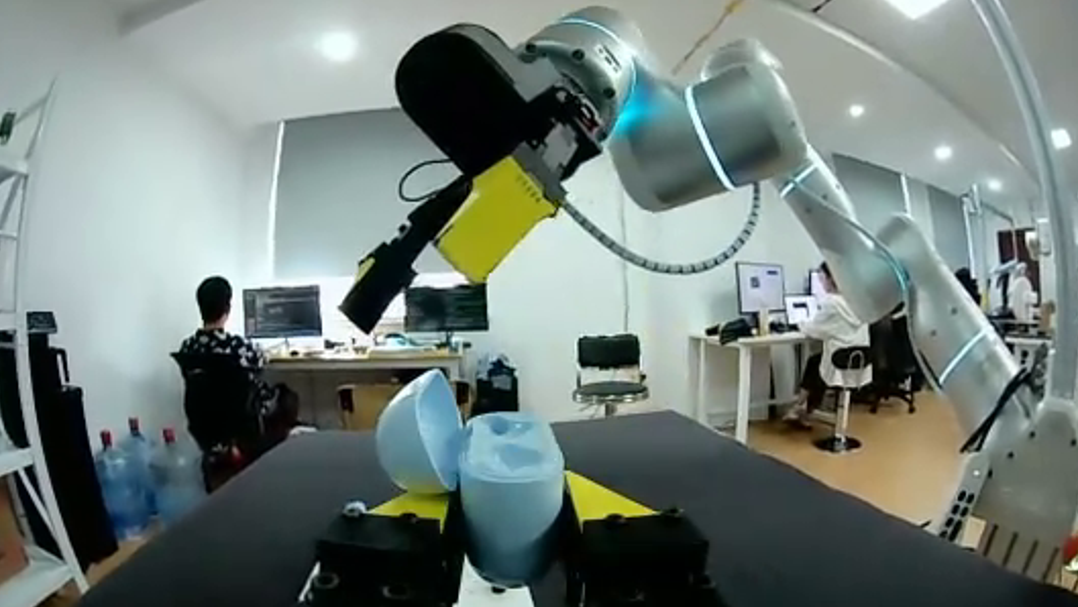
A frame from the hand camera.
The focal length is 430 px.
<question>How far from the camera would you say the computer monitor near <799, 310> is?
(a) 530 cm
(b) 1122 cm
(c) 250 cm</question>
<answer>c</answer>
